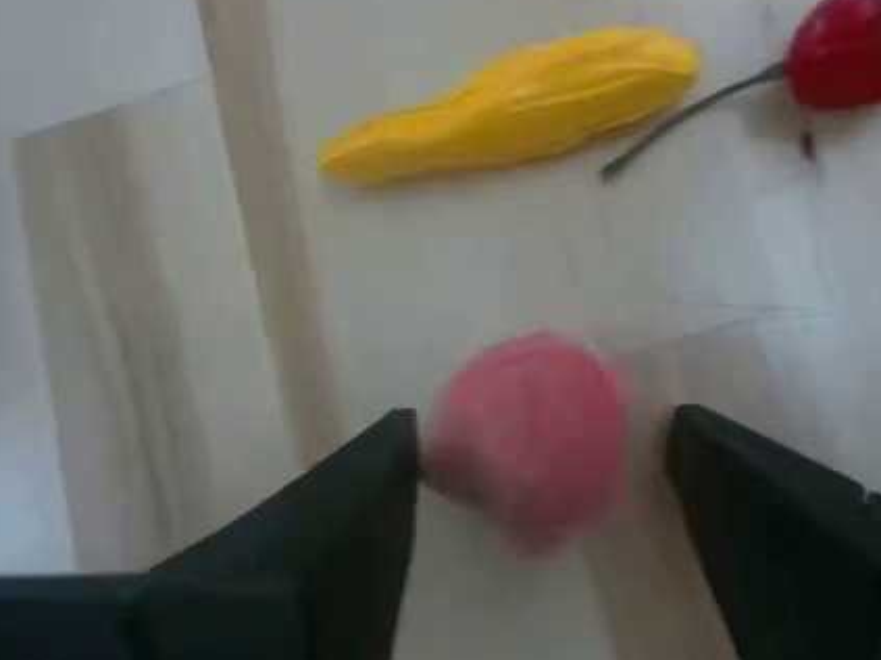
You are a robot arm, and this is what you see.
1. Supposing the image were spun a quarter turn four times, would the small red fruit at column 869, row 42 lie to the left or right of the pink ball?
[A] right
[B] left
A
2. Would it be false to say the pink ball is to the left of the small red fruit at column 869, row 42 from the camera's view?
[A] no
[B] yes
A
